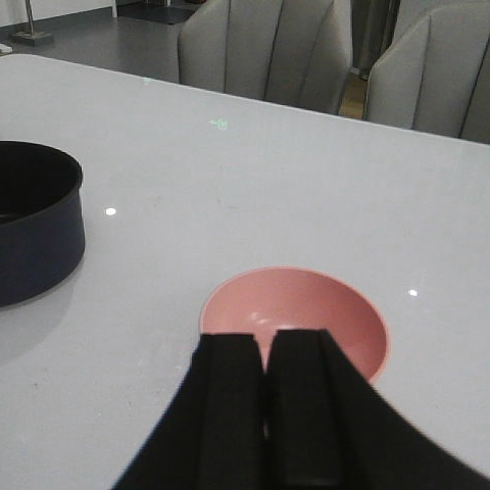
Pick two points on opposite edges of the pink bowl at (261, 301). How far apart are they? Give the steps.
Real size: about 13.1 cm
Opposite edges: (205, 304), (386, 332)
Size in pixels = sqrt((386 - 205)^2 + (332 - 304)^2) = 183 px
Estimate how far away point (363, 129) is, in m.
0.850
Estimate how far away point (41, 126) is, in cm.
76.1
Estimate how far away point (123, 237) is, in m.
0.527
